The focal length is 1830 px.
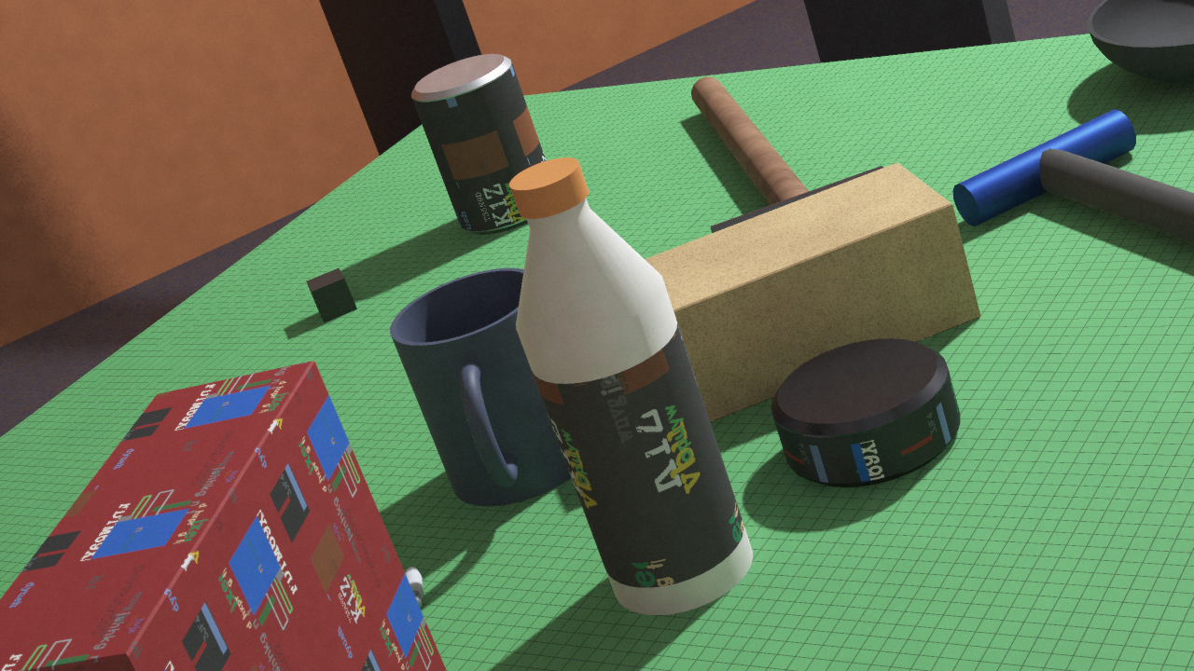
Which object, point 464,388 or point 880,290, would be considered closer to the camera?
point 464,388

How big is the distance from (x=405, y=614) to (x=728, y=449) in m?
0.277

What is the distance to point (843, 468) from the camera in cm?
83.6

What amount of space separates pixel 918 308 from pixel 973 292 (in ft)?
0.100

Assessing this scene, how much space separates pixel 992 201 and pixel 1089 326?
0.152 meters

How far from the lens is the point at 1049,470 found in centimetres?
80.6

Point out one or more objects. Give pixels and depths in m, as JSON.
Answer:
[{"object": "mug", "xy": [479, 389], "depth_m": 0.879}]

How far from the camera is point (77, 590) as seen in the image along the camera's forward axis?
542 millimetres

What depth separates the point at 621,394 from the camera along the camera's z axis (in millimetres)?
752

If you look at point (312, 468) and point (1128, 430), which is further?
point (1128, 430)

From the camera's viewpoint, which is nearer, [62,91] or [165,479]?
[165,479]

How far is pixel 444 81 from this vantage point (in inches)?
49.85

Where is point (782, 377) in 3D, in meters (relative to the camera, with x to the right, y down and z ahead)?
(0.095, 0.022, 0.942)

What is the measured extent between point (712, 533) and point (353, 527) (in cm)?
19.6

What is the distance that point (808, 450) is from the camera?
842mm

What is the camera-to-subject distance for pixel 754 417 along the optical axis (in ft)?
3.063

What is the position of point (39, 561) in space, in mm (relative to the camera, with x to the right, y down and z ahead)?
(-173, 70, 568)

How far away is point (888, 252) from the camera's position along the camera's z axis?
0.928 metres
